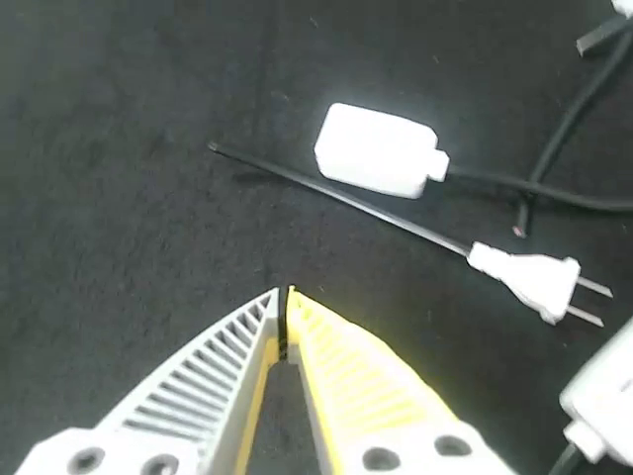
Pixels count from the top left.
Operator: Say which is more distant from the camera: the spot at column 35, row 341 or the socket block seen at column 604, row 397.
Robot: the spot at column 35, row 341
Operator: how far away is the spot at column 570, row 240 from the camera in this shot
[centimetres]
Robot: approx. 19.3 cm
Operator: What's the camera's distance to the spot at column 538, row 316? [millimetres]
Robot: approx. 183 mm
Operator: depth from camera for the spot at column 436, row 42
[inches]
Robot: approx. 9.4 in
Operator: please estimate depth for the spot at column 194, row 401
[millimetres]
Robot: approx. 87 mm
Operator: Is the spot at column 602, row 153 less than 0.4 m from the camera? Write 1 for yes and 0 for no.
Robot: 1
